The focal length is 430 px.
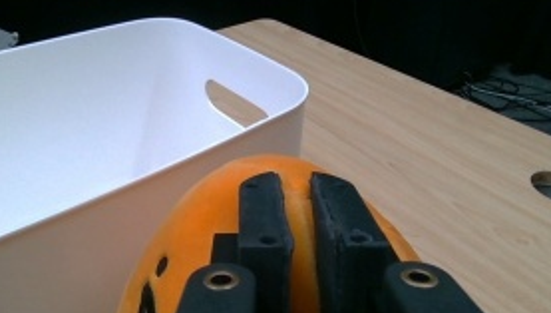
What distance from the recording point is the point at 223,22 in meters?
1.681

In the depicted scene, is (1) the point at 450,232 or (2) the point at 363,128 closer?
(1) the point at 450,232

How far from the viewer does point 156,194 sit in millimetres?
188

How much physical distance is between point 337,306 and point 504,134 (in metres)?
0.479

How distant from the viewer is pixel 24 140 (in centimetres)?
31.4

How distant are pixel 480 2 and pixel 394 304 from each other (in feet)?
6.302

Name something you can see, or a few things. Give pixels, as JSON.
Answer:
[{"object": "orange fabric", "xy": [183, 228]}]

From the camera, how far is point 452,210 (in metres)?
0.384

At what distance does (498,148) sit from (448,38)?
53.89 inches

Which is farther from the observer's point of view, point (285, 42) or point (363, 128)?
point (285, 42)

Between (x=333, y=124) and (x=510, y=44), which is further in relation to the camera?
(x=510, y=44)

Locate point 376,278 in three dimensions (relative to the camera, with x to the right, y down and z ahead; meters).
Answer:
(0.018, 0.022, 0.077)

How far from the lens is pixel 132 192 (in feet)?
0.585

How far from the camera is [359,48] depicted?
1.924 m

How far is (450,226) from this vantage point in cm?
36.9

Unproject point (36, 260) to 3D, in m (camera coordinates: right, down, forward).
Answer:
(-0.093, 0.040, 0.163)

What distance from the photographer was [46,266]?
16.7 centimetres

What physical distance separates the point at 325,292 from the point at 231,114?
44.0 cm
